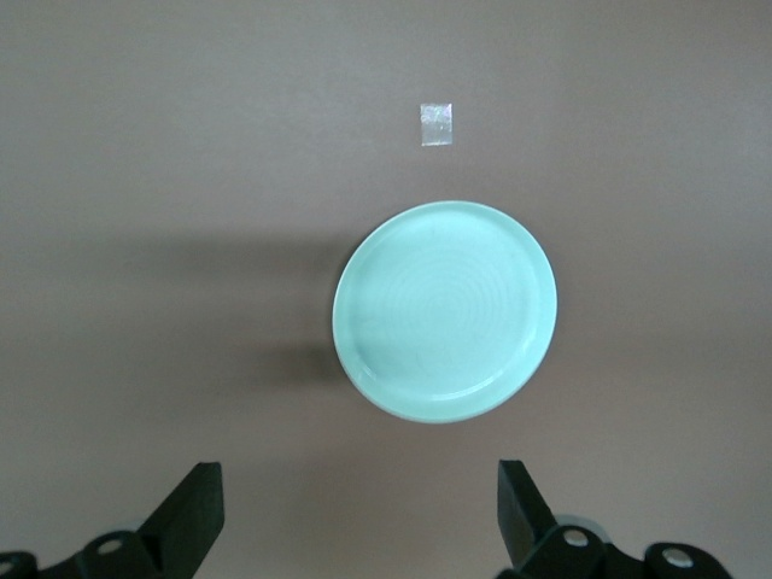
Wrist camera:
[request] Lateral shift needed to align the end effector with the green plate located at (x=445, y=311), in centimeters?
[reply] right: 6 cm
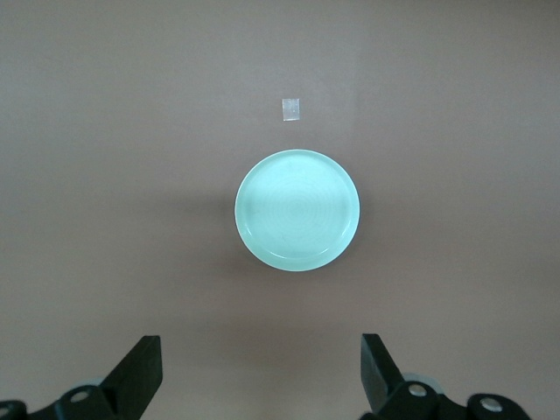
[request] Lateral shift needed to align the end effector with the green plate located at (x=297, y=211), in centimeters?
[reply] right: 3 cm
